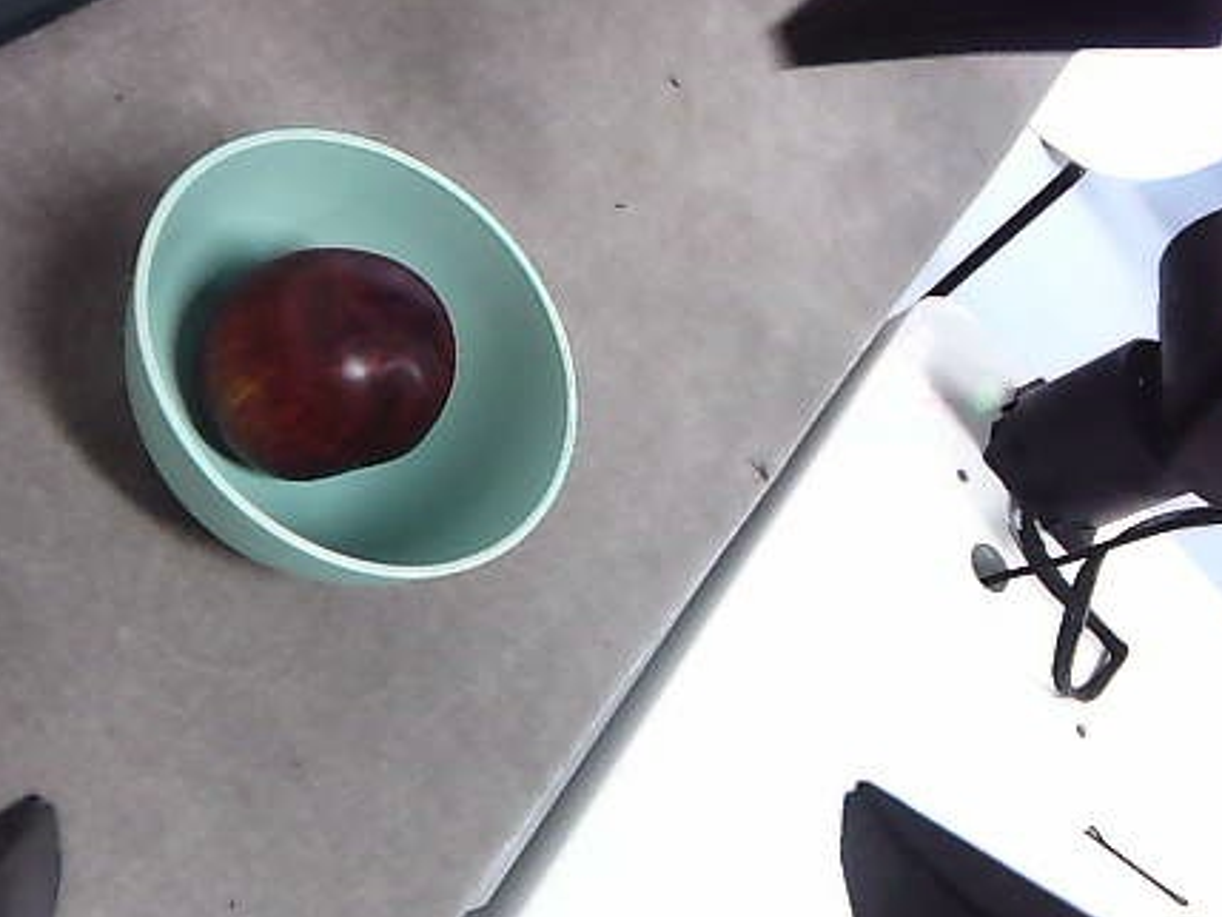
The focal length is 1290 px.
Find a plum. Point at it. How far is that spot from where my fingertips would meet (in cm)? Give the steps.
Where the fingertips would meet: at (464, 824), depth ≈ 12.3 cm
Plum: at (323, 365), depth ≈ 31.1 cm
Ahead = object depth - fingertip depth = 31.1 - 12.3 = 18.8 cm
Right of the fingertips ≈ -3.3 cm
Down from the fingertips ≈ -6.6 cm
Distance = √(ahead² + right² + down²) = √(18.8² + (-3.3)² + (-6.6)²) = 20.2 cm
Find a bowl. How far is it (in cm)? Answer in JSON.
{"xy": [505, 442], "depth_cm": 35.9}
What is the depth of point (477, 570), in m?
0.380
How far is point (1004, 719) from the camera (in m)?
0.472
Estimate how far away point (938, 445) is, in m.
0.504
